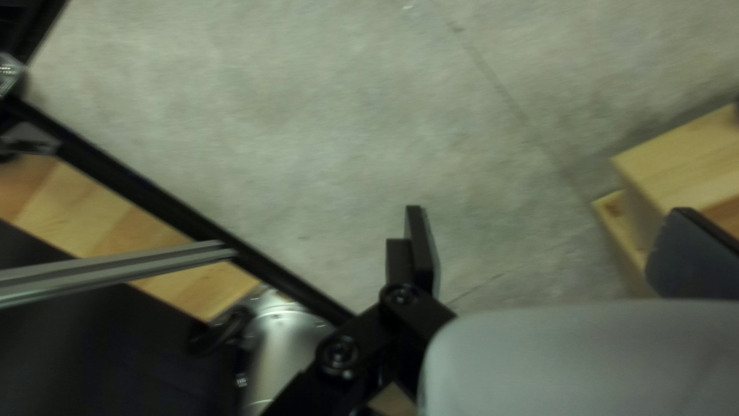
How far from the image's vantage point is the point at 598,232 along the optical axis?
45.6cm

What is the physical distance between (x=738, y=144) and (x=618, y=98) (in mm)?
124

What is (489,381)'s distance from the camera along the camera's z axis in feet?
0.224

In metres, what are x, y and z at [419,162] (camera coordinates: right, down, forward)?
(0.048, -0.044, 0.395)

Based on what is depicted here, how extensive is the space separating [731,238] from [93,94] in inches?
16.59

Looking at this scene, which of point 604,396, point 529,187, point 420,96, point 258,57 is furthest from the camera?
point 529,187

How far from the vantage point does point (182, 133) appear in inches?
14.61

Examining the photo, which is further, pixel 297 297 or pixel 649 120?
pixel 297 297

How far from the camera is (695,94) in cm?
35.8

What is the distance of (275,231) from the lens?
0.446 meters

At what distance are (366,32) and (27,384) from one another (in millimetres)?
626

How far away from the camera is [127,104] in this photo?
35.2 cm

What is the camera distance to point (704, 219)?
131 mm

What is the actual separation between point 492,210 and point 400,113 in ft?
0.499

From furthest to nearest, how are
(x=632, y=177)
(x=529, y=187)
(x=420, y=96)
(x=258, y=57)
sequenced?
(x=529, y=187)
(x=420, y=96)
(x=258, y=57)
(x=632, y=177)

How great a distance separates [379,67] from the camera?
0.337m

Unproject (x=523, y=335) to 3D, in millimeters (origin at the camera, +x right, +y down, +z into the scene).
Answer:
(28, 23, 75)

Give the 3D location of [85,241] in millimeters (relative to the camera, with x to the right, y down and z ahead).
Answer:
(-313, 36, 452)

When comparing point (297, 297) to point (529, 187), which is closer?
point (529, 187)

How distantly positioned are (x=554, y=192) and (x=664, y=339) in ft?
1.229

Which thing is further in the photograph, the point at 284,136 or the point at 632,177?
the point at 284,136

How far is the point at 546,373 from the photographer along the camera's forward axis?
0.223 ft

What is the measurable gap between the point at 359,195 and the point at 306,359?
0.222 m
